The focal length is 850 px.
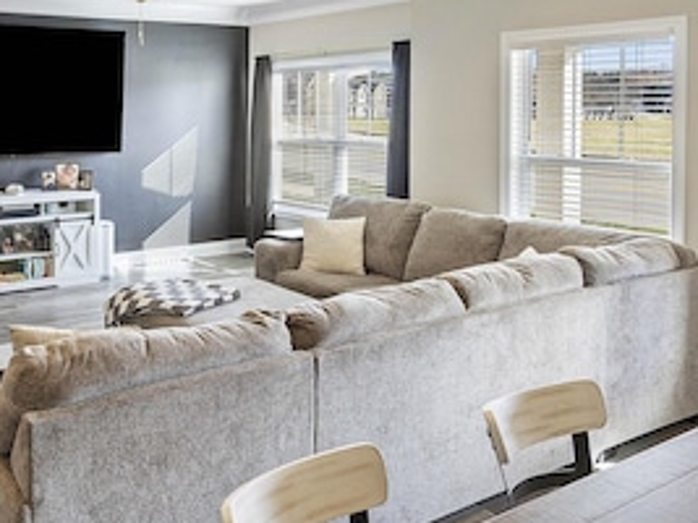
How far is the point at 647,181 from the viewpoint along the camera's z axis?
203 inches

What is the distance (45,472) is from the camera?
2.03 metres

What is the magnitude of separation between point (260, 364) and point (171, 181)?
633 centimetres

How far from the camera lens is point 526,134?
569 centimetres

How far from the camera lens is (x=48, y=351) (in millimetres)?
2142

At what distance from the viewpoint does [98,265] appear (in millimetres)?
7571

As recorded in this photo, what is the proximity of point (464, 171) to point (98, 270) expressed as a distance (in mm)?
3535

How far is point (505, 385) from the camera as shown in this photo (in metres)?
3.42

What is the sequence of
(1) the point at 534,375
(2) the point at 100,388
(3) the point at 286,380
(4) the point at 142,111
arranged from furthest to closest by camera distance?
(4) the point at 142,111, (1) the point at 534,375, (3) the point at 286,380, (2) the point at 100,388

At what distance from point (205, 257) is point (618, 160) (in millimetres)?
4717

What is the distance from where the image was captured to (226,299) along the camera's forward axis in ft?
15.6

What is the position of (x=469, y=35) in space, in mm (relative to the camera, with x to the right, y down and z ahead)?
(764, -1498, 5835)

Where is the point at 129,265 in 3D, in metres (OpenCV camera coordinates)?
(-2.20, 0.04, 8.23)

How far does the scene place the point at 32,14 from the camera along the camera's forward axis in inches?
291

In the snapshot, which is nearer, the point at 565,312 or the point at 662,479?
the point at 662,479

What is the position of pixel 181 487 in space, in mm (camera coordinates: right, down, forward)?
(-475, 638, 2335)

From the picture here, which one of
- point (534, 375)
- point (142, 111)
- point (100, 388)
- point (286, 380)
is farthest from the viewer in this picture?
point (142, 111)

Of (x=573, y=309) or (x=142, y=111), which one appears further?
(x=142, y=111)

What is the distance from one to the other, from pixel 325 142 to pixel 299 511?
675 centimetres

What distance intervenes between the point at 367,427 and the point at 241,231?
21.5 feet

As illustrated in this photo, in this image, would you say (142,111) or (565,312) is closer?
(565,312)

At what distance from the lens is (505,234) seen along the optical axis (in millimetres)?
5424

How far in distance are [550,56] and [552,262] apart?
2130mm
